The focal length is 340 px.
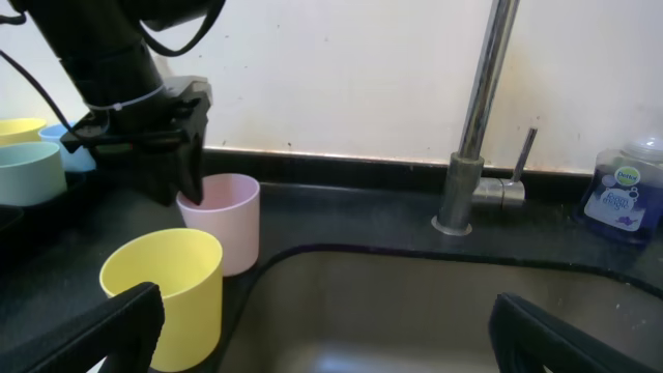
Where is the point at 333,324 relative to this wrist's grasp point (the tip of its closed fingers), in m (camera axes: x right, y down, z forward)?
(0.003, 0.112, 0.259)

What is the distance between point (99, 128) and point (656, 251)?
0.589 m

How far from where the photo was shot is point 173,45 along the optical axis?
476 millimetres

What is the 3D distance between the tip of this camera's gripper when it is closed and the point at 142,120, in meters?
0.213

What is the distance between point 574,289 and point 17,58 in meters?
0.805

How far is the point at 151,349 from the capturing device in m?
0.091

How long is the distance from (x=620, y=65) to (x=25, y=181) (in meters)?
0.729

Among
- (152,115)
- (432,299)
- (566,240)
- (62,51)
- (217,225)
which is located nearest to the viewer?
(62,51)

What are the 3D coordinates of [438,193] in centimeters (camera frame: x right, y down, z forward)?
(16.2, 0.5, 50.5)

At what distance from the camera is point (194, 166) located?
286mm

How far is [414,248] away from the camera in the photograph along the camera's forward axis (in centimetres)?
38.5

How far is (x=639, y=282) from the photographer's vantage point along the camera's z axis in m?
0.352

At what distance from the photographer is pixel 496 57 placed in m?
0.323

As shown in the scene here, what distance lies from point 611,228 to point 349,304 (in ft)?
1.126

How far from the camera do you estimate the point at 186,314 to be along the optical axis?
0.704 feet

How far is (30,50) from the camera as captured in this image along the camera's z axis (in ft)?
1.635

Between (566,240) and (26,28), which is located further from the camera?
(26,28)

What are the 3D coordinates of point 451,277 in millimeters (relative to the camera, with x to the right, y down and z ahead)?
(134, 96, 373)

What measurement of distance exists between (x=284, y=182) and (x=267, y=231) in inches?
5.15

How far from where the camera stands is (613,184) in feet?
1.335

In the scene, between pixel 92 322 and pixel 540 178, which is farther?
pixel 540 178

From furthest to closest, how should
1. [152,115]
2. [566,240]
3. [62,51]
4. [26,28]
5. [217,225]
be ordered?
1. [26,28]
2. [566,240]
3. [217,225]
4. [152,115]
5. [62,51]

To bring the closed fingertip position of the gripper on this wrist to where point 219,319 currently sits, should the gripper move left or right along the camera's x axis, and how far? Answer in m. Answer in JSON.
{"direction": "left", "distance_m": 0.083}

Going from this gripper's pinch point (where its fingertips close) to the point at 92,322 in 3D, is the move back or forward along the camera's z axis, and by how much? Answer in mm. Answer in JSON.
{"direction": "back", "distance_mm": 27}

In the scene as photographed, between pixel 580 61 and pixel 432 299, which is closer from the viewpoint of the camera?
pixel 432 299

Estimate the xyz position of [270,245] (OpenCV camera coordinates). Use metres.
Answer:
(-0.066, 0.062, 0.380)

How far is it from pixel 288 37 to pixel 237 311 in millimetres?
353
